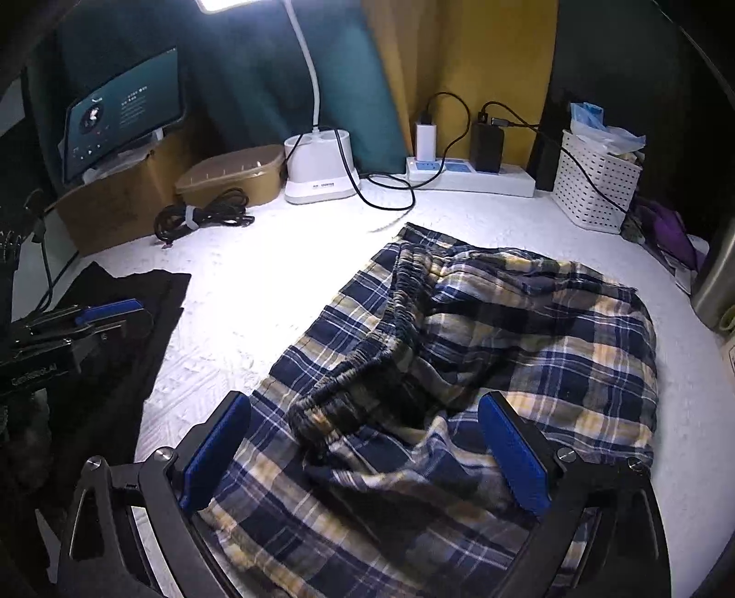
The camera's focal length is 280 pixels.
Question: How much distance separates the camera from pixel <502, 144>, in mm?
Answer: Maybe 294 mm.

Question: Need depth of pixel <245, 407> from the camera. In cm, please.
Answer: That's 9.8 cm.

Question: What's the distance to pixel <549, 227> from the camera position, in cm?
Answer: 28.8 cm.

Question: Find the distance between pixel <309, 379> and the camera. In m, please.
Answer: 0.182 m.

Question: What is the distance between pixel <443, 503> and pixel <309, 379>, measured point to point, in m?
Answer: Around 0.116 m.

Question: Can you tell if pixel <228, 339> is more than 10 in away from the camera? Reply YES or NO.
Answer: NO

